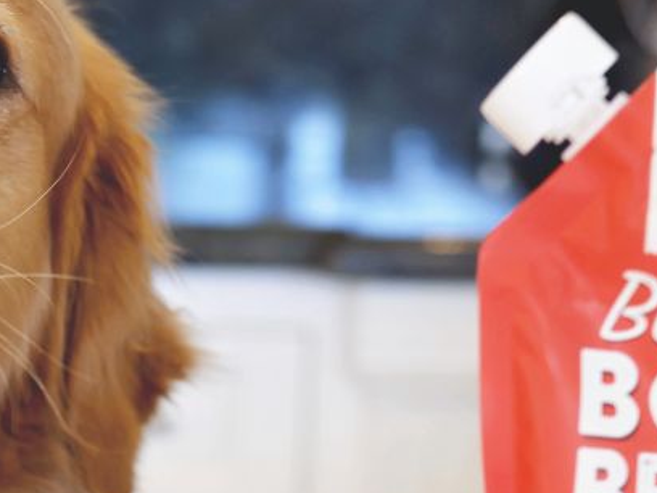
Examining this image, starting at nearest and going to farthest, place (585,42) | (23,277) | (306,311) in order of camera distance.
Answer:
(585,42)
(23,277)
(306,311)

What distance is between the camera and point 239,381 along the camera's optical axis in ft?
6.70

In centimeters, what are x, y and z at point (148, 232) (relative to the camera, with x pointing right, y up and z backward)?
(-14, 1, -111)

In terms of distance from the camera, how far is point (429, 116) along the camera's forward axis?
2.78 metres

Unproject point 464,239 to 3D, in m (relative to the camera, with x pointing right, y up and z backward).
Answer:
(0.19, 0.01, -2.09)

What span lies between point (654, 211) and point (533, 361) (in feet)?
0.26

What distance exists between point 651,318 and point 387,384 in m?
1.47

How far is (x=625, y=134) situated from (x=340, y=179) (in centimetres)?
198

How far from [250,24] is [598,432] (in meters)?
2.15

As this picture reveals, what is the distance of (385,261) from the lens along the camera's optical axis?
6.63ft

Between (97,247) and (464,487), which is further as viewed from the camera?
(464,487)

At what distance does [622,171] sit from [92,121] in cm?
58

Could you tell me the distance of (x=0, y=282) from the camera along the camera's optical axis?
97 centimetres

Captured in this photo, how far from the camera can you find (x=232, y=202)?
226cm

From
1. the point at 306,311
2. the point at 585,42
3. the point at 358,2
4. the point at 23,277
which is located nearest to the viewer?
the point at 585,42

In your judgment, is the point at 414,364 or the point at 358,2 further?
the point at 358,2

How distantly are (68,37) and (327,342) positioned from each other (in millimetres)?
1081

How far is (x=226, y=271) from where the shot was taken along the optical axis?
6.60 feet

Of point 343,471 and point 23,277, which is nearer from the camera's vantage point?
point 23,277

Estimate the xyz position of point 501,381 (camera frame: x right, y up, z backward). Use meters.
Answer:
(0.07, -0.06, -0.64)

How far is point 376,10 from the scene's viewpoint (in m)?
2.74

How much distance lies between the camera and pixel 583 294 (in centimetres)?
62

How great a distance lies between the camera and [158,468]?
2052 millimetres
